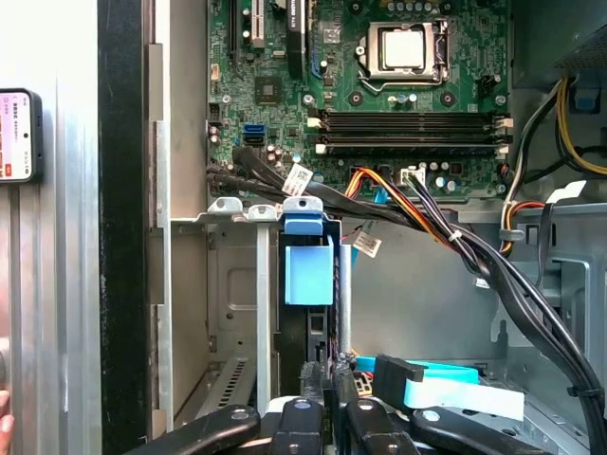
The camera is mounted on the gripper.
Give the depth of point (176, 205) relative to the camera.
The depth is 22.2 cm.
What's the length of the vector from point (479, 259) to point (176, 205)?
Best guess: 19.6 cm.
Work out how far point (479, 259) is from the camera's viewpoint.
Estimated at 24.7 cm.
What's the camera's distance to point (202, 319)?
Around 29.3 cm.
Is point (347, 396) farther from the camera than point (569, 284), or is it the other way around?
That would be point (569, 284).
